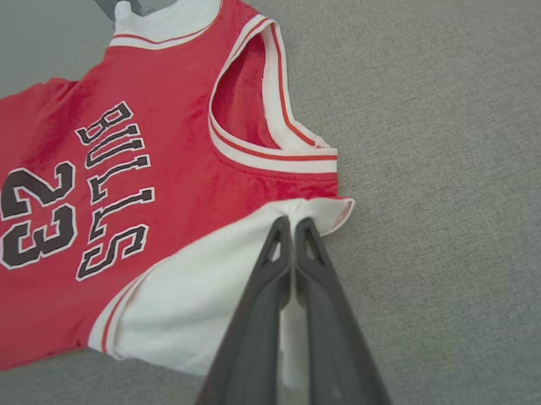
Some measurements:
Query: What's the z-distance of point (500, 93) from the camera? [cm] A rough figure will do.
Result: 19 cm
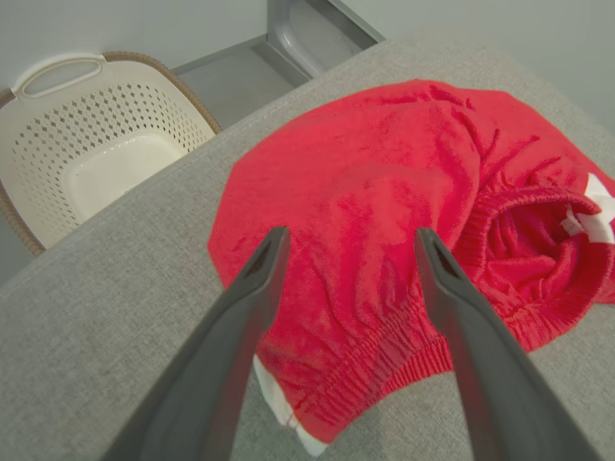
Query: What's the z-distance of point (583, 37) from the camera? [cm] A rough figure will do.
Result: 40 cm
